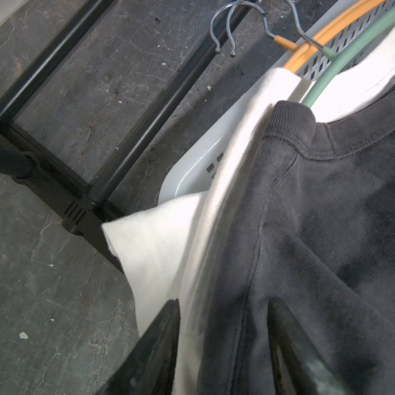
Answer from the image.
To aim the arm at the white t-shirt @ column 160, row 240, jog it 3.7 centimeters left and 0.5 centimeters up.
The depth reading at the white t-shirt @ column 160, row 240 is 12.9 centimeters.
